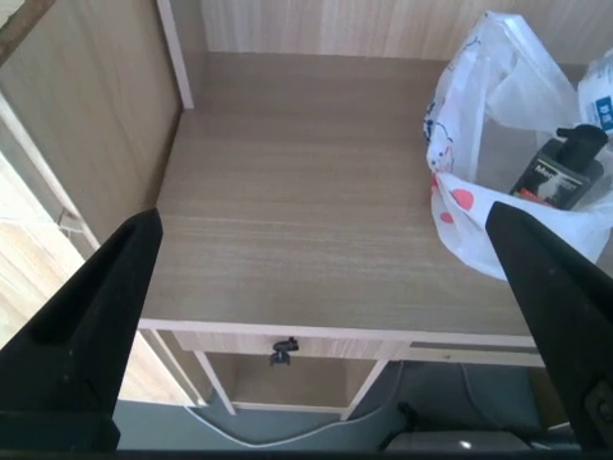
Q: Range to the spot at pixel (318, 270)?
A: 18.4 in
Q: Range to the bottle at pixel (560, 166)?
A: 17.6 in
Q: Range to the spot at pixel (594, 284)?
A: 3.7 in
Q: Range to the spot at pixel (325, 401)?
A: 38.0 in
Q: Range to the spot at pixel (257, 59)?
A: 27.0 in
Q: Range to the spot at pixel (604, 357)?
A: 3.3 in
